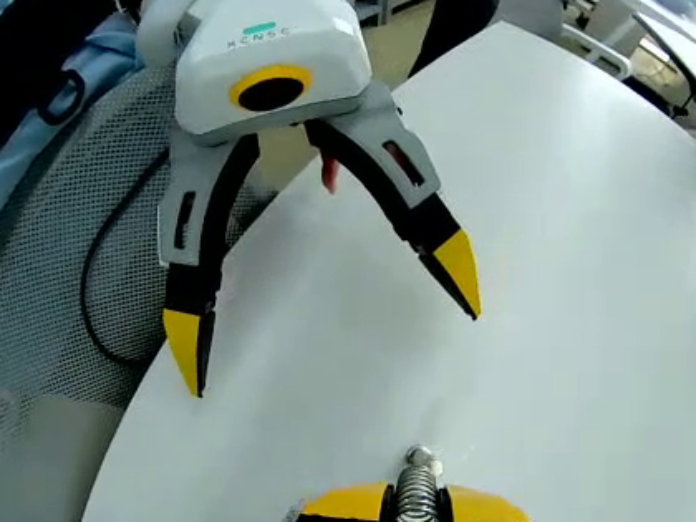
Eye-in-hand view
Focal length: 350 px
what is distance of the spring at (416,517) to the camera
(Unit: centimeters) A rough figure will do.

It's 8 cm away.

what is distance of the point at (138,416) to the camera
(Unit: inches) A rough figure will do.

The camera is 9 in from the point at (138,416).

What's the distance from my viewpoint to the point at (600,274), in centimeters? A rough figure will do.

24 cm from the camera.

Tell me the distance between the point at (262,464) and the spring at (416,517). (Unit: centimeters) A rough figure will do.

Looks like 15 cm.

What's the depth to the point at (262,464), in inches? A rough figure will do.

About 8 in from the camera.

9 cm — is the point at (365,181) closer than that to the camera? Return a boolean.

False

